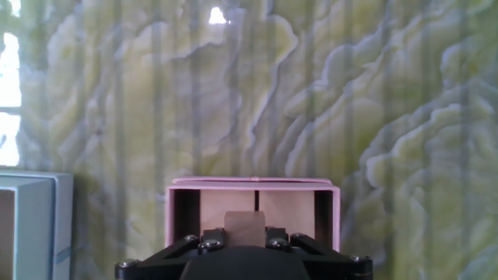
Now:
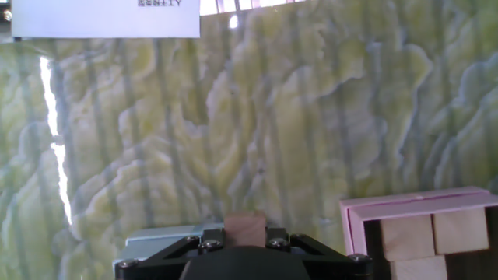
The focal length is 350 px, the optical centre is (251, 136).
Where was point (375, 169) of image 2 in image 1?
[225, 146]
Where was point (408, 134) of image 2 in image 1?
[264, 113]
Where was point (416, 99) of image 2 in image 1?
[276, 75]
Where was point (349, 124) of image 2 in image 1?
[202, 94]
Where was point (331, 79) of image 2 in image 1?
[188, 41]
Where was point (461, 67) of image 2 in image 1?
[328, 48]
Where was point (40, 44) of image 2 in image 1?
out of view
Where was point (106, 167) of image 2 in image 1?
out of view
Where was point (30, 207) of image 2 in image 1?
out of view
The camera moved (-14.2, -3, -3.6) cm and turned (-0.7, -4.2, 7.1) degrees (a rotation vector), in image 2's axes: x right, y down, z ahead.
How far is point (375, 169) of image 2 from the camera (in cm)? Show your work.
In image 1: (225, 146)
Lens distortion: small
Without the rotation = (225, 146) rotated by (0.7, 4.2, -7.1) degrees = (252, 143)
Disparity in x = 252 − 375 = -123 px
Pixels from centre = 252 − 251 = 1 px
Depth = (focal length × move right − pixels from centre × move ahead) ÷ disparity = (350 × (-14.2) − 1 × (-3.6)) ÷ (-123) = (-4970 − (-3.6)) ÷ (-123) = -4966.4 ÷ (-123) = 40.4 cm
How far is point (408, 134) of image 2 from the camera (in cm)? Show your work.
In image 1: (264, 113)
Lens distortion: small
Without the rotation = (264, 113) rotated by (0.7, 4.2, -7.1) degrees = (287, 106)
Disparity in x = 287 − 408 = -121 px
Pixels from centre = 287 − 251 = 36 px
Depth = (focal length × move right − pixels from centre × move ahead) ÷ disparity = (350 × (-14.2) − 36 × (-3.6)) ÷ (-121) = (-4970 − (-129.6)) ÷ (-121) = -4840.4 ÷ (-121) = 40.0 cm
